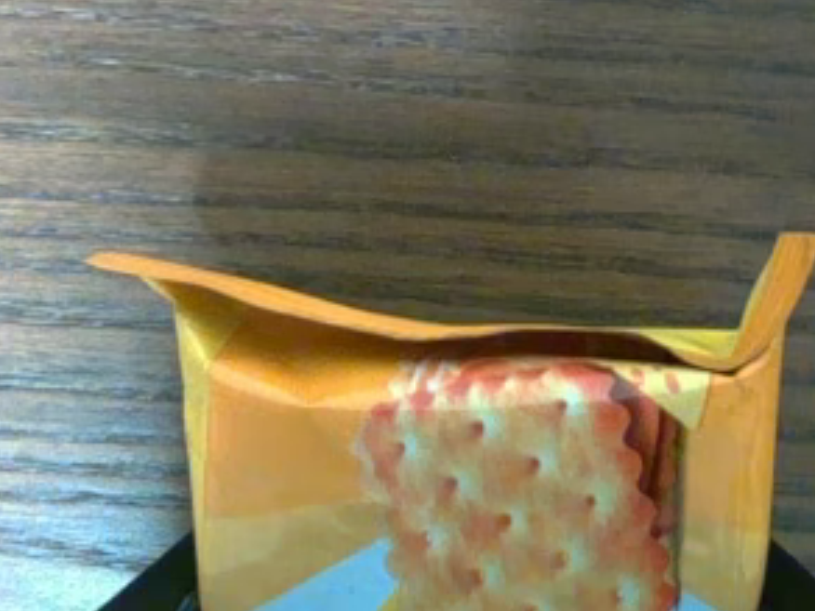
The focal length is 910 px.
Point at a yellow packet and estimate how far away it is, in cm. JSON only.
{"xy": [481, 486], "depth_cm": 7.3}
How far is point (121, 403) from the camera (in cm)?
9.8
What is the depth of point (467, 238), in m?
0.10
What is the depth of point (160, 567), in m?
0.08
